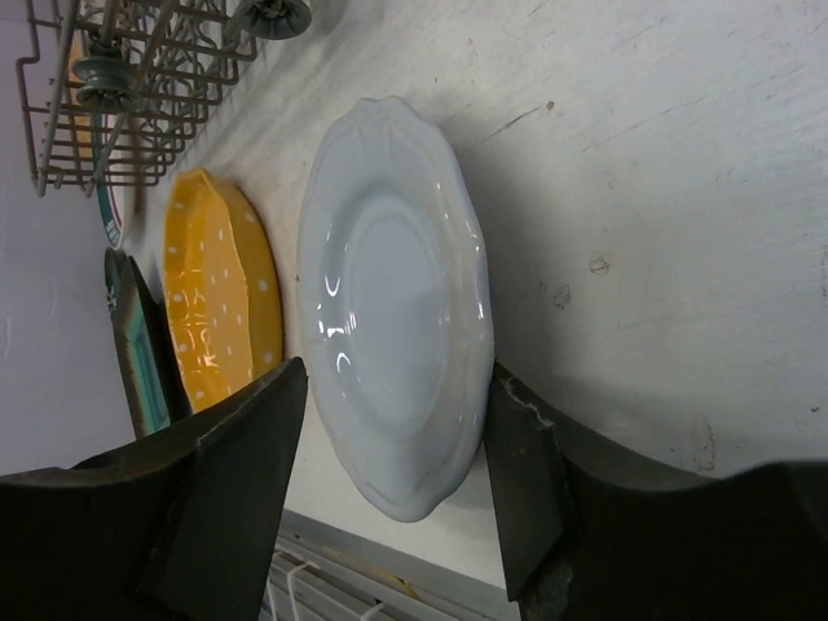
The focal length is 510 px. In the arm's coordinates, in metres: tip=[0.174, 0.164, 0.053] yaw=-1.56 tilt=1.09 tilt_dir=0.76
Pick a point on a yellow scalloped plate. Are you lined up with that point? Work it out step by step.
Yellow scalloped plate: at (223, 300)
Spot straight below the gripper: (440, 364)
Gap right in the image ≈ -0.251 m
Gap up in the image ≈ -0.011 m (as if seen from straight overhead; perspective puts the point's pixel above the landing spot)
Image right, in the arm's axes = (cos(yaw), sin(yaw)) = (cos(-1.56), sin(-1.56)) = (0.011, -1.000)
Image up, in the arm's axes = (-sin(yaw), cos(yaw)) = (1.000, 0.011)
Move = gap right × image right + gap up × image up = -0.251 × (0.011, -1.000) + (-0.011) × (1.000, 0.011) = (-0.014, 0.251) m
New position = tip + move = (0.174, 0.164) + (-0.014, 0.251) = (0.160, 0.415) m
Distance to move = √((-0.014)² + 0.251²) = 0.251 m
Lined up (within 0.02 m)? 0.251 ≥ 0.02, so no
